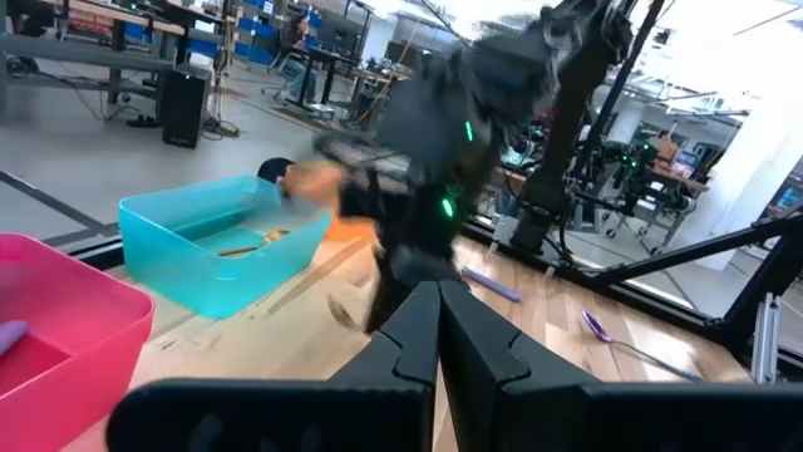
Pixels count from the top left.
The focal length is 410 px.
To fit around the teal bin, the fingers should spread nineteen centimetres.
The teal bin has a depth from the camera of forty-two centimetres.
